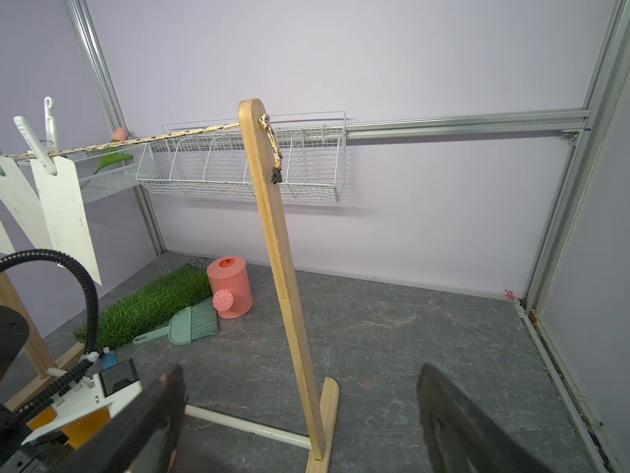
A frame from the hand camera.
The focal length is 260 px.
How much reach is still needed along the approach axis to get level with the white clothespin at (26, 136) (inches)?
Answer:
9.1
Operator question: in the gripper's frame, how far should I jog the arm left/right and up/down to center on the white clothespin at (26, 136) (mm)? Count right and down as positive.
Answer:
[-294, -44]
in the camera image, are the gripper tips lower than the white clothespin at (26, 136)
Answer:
yes
